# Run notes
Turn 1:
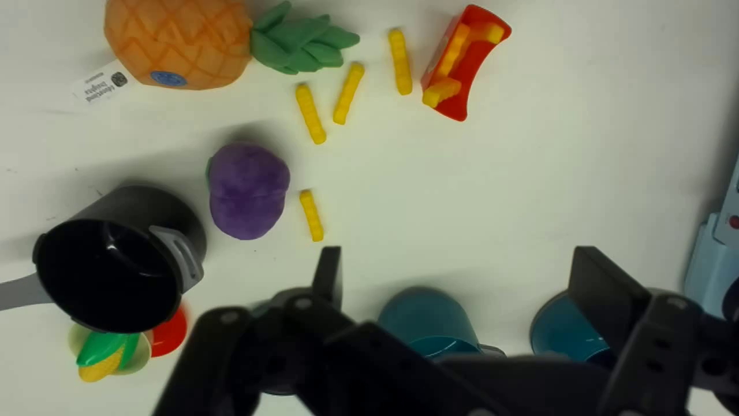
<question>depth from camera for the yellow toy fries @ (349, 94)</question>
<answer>36.8 centimeters</answer>
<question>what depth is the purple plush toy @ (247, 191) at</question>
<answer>35.2 centimeters</answer>
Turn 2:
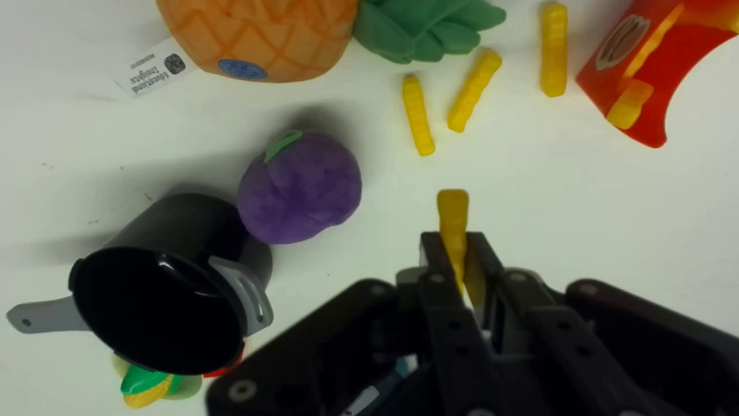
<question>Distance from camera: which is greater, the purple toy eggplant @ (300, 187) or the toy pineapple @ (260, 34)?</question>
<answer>The purple toy eggplant</answer>
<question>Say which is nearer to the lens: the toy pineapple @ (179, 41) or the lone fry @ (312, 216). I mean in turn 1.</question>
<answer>The toy pineapple</answer>
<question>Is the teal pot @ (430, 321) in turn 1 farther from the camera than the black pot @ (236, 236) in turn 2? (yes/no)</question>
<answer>Yes</answer>
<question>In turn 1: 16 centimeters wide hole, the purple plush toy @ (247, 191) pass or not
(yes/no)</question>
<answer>Yes</answer>
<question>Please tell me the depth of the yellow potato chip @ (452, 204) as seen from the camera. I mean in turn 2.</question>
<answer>17.3 centimeters</answer>
